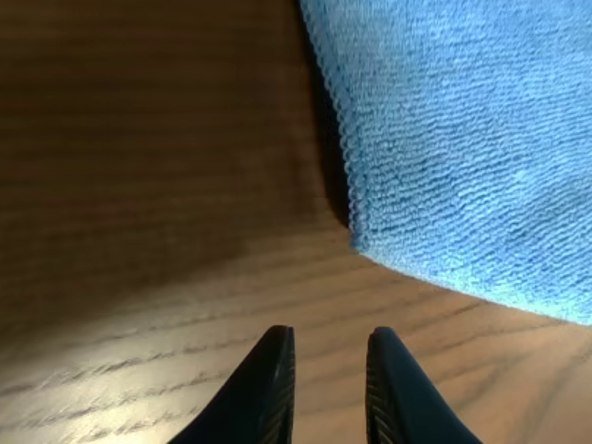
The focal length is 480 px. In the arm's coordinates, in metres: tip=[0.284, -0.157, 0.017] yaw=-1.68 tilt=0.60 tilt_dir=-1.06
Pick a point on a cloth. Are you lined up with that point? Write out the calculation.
Cloth: at (553, 50)
Where the gripper would land if it went straight down: (267, 301)
Gap right in the picture ≈ 0.095 m
Gap up in the picture ≈ 0.069 m
Picture right, in the arm's axes = (cos(yaw), sin(yaw)) = (cos(-1.68), sin(-1.68)) = (-0.109, -0.994)
Picture up, in the arm's axes = (-sin(yaw), cos(yaw)) = (0.994, -0.109)
Move = gap right * picture right + gap up * picture up = 0.095 * (-0.109, -0.994) + 0.069 * (0.994, -0.109) = (0.058, -0.102) m
Goal = tip + move = (0.284, -0.157) + (0.058, -0.102) = (0.342, -0.259) m
Length of the move = sqrt(0.058^2 + (-0.102)^2) = 0.117 m
Lined up (within 0.02 m)? 0.117 >= 0.02, so no
